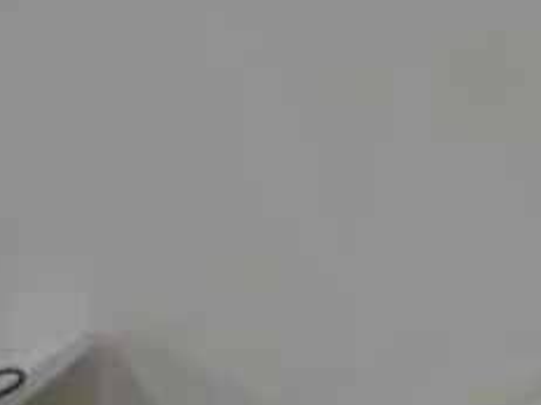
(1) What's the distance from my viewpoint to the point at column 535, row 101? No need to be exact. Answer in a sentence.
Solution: Along the camera's viewing axis, the point at column 535, row 101 is 64 centimetres out.
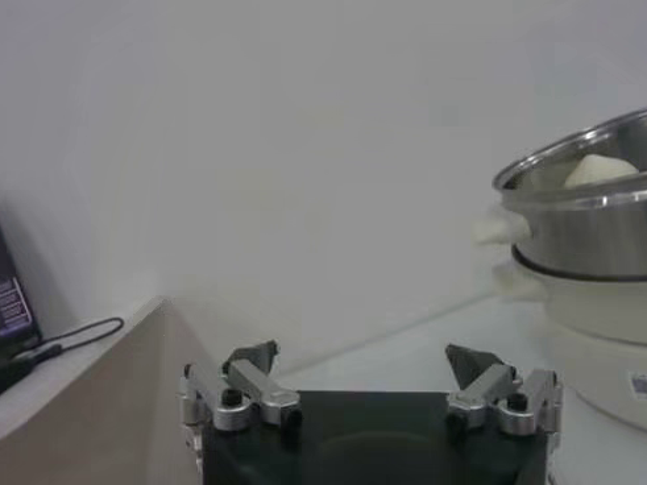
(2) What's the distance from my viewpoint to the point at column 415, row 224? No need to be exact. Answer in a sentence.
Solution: Along the camera's viewing axis, the point at column 415, row 224 is 67 centimetres out.
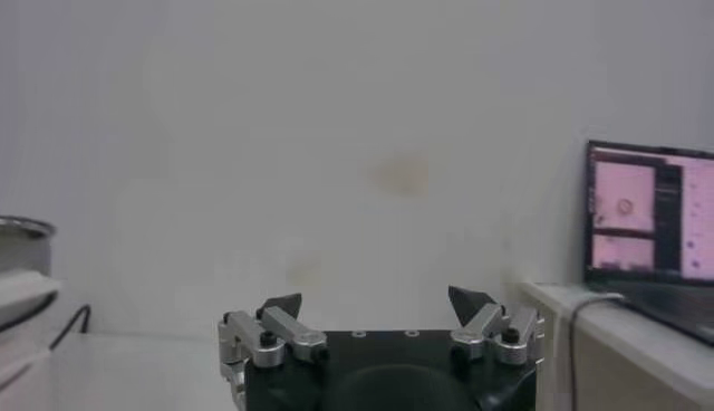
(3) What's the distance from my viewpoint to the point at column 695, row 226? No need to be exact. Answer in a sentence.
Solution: Along the camera's viewing axis, the point at column 695, row 226 is 64 centimetres out.
